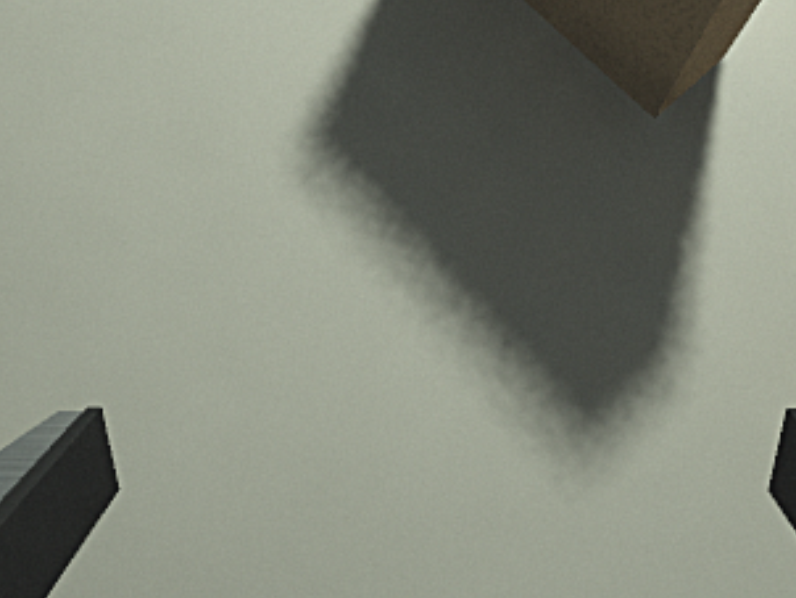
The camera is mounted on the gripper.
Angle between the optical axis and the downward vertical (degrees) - 14°
